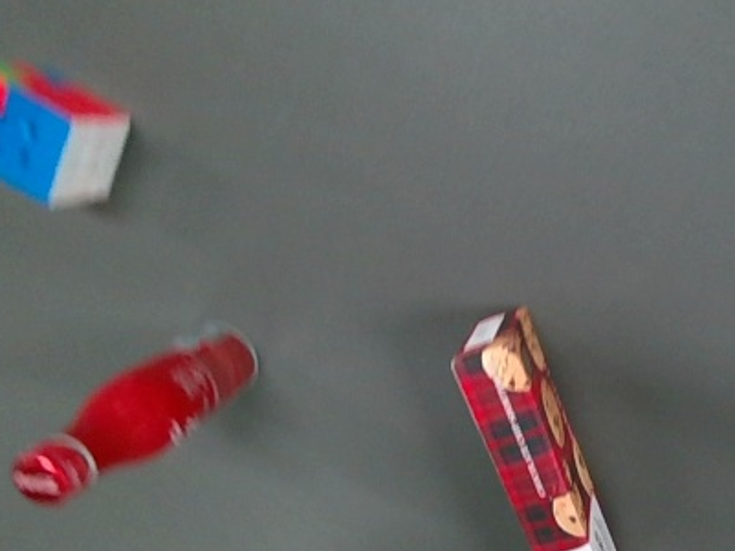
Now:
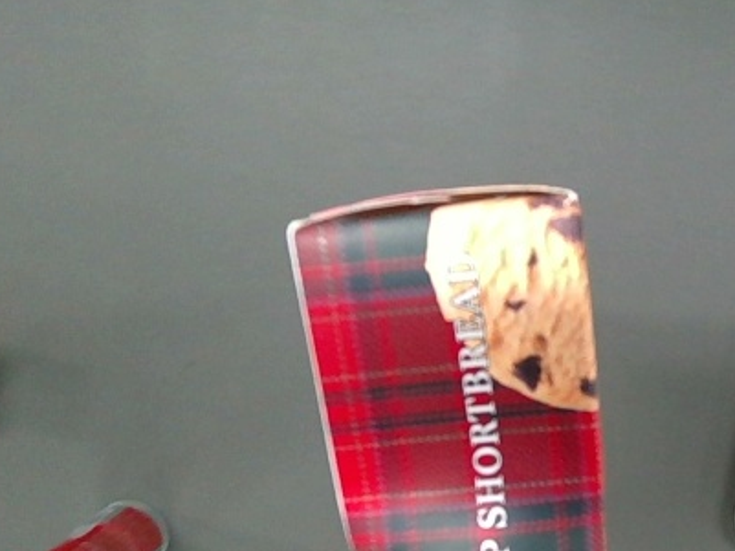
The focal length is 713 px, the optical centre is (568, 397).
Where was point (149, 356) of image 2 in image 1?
[301, 190]
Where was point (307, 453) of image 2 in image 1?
[422, 334]
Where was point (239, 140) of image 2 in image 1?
[469, 2]
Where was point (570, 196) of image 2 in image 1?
moved
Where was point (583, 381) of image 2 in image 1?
moved
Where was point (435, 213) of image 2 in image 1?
moved
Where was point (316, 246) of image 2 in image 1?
moved
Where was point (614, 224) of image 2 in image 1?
out of view
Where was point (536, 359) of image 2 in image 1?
moved
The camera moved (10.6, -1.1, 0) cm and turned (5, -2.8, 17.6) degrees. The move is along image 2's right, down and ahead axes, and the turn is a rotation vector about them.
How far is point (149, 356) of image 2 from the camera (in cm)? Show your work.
Same point in image 1: (301, 190)
Lens distortion: small
Without the rotation = (301, 190) rotated by (-5, 2.8, -17.6) degrees = (305, 339)
Parallax in x = 305 − 149 = 156 px
Pixels from centre = 305 − 568 = -263 px
Depth = (focal length × move right − pixels from centre × move ahead) ÷ parallax = (713 × 10.6 − (-263) × 0) ÷ 156 = (7557.8 − 0) ÷ 156 = 7557.8 ÷ 156 = 48.4 cm
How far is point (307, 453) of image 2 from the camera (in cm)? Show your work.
Same point in image 1: (422, 334)
Lens distortion: small
Without the rotation = (422, 334) rotated by (-5, 2.8, -17.6) degrees = (455, 437)
Parallax in x = 455 − 307 = 148 px
Pixels from centre = 455 − 568 = -113 px
Depth = (focal length × move right − pixels from centre × move ahead) ÷ parallax = (713 × 10.6 − (-113) × 0) ÷ 148 = (7557.8 − 0) ÷ 148 = 7557.8 ÷ 148 = 51.1 cm
